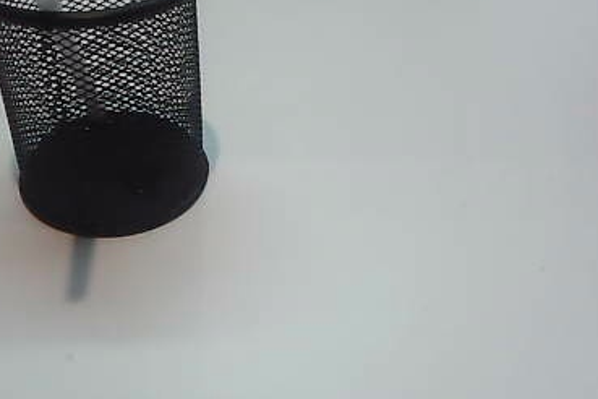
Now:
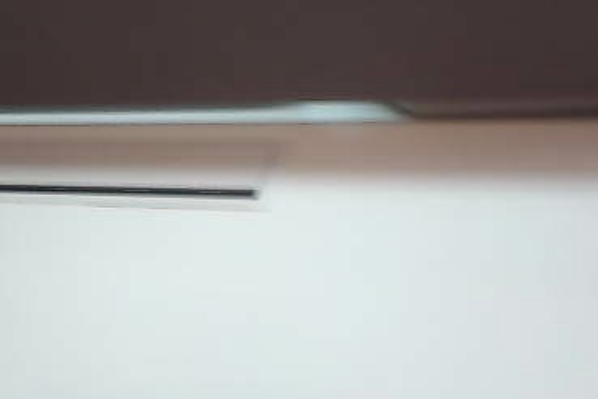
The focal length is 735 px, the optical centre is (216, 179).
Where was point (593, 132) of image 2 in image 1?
out of view
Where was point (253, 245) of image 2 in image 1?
out of view
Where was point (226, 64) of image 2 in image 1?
out of view
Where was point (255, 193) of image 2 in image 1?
out of view
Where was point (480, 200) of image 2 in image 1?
out of view
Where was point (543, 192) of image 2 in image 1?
out of view
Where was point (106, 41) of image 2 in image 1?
out of view
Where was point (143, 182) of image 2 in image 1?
out of view
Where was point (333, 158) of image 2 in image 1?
out of view
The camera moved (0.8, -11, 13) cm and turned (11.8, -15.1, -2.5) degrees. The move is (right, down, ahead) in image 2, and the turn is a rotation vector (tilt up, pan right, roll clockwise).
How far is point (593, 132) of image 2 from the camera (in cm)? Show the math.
Same point in image 1: out of view, so can't triangulate
Depth by eye: about 56.0 cm
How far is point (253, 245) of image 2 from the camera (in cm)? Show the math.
Same point in image 1: out of view, so can't triangulate
Depth by eye: about 47.2 cm
